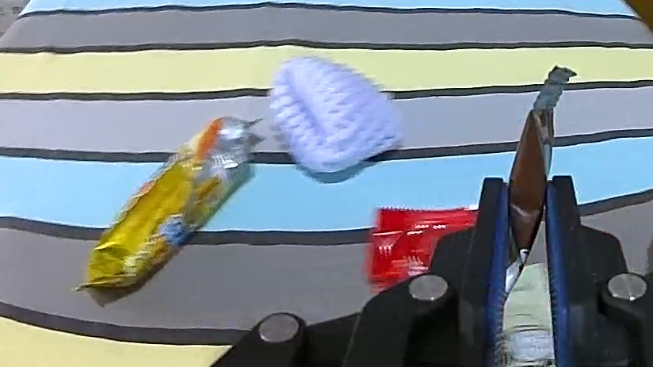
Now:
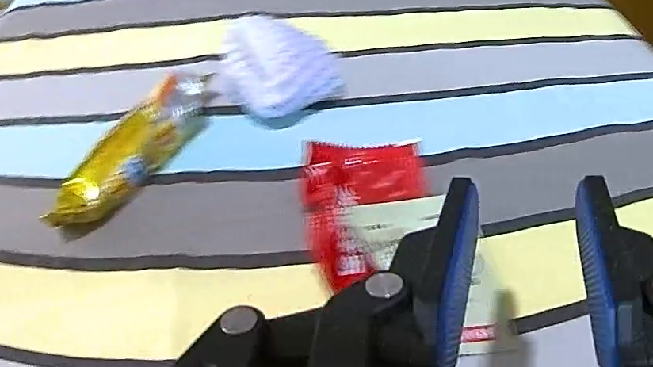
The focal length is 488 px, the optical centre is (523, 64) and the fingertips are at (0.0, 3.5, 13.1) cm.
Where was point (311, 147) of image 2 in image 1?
[379, 214]
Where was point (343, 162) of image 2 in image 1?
[410, 228]
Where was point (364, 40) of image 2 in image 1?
[417, 79]
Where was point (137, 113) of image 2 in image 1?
[176, 165]
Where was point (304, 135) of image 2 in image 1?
[364, 193]
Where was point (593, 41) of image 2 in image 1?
[651, 87]
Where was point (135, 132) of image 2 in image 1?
[176, 188]
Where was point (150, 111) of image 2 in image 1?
[191, 164]
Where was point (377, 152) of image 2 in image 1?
[446, 216]
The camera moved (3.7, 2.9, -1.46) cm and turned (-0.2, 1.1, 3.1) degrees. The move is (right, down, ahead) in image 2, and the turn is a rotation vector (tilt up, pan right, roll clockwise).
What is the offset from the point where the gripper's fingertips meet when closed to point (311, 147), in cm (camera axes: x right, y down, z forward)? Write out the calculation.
Same point in image 1: (379, 214)
Lens distortion: noticeable, but triangulation still works here
With the camera's turn undone = (379, 214) rotated by (0.2, -1.1, -3.1) degrees = (377, 221)
Disparity in y = 221 - 147 = 74 px
Pixels from centre = 221 - 64 = 157 px
Depth = (focal length · move down - pixels from centre · move ahead) / disparity = (488 · 2.9 - 157 · (-1.46)) / 74 = (1415.2 - (-229.22)) / 74 = 1644.42 / 74 = 22.2 cm
Right of the camera ≈ -10.5 cm
Down from the camera ≈ 4.1 cm
Offset = (right, down, depth) - fingertips = (-10.5, 4.1, 22.2) - (0.0, 3.5, 13.1) = (-10.5, 0.6, 9.1) cm
Between the fingers? no
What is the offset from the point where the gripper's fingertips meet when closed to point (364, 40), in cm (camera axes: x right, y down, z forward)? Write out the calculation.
Same point in image 1: (417, 79)
Lens distortion: too large to triangulate
Estimated depth ≈ 32.8 cm
Right of the camera ≈ -11.2 cm
Down from the camera ≈ -1.7 cm
Offset = (right, down, depth) - fingertips = (-11.2, -1.7, 32.8) - (0.0, 3.5, 13.1) = (-11.2, -5.2, 19.7) cm
Between the fingers? no
